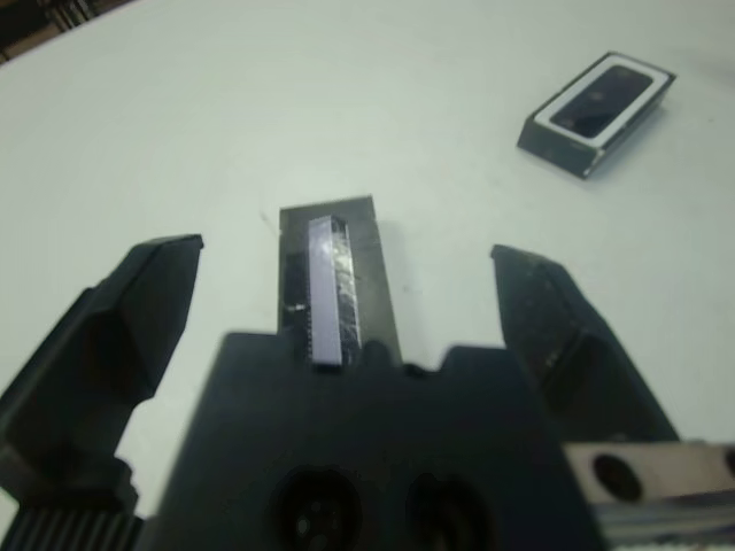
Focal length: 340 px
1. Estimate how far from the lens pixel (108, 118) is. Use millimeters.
308 mm.
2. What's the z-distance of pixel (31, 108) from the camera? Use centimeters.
33.8 cm.
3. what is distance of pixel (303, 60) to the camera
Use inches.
12.3 in.
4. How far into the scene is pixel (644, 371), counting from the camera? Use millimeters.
147 mm.
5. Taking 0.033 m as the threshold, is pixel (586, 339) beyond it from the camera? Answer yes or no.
Yes.
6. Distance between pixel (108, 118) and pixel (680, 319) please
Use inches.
17.2 in.
